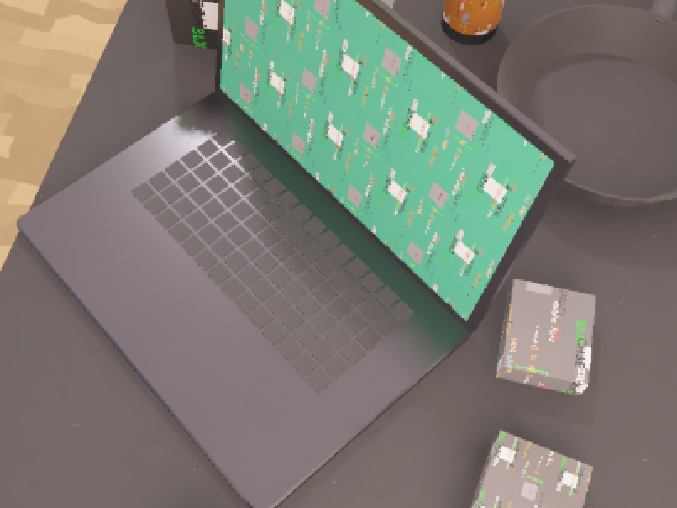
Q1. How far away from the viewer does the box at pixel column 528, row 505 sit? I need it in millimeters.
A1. roughly 608 mm

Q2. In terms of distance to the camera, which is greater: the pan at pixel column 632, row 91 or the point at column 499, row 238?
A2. the pan at pixel column 632, row 91

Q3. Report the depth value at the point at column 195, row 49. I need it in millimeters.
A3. roughly 859 mm

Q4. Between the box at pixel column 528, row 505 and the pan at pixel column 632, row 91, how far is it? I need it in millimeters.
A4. roughly 454 mm

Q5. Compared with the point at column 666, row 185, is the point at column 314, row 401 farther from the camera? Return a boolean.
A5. false

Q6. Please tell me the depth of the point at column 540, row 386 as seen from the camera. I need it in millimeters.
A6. roughly 683 mm

